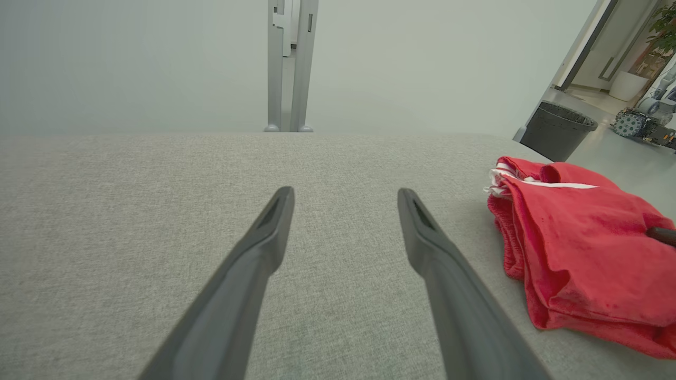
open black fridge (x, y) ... Not in view.
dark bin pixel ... (557, 129)
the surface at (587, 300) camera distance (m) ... 0.173
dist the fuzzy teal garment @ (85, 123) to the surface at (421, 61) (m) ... Not in view.
